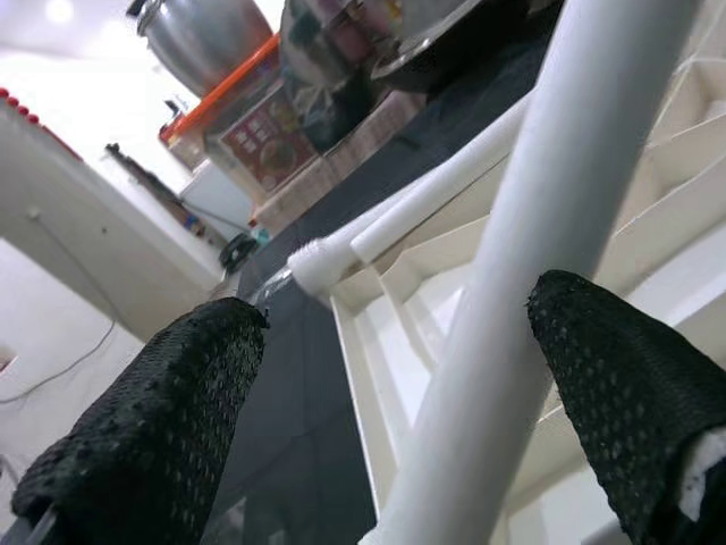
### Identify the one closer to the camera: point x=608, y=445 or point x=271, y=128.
Point x=608, y=445

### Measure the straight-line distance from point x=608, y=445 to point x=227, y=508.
39.0 cm

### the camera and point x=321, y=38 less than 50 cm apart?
No

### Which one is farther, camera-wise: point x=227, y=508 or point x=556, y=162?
Point x=227, y=508

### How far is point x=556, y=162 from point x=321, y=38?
114.6 cm

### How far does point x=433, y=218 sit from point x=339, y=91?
83.5 cm

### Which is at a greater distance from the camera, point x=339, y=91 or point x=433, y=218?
Point x=339, y=91

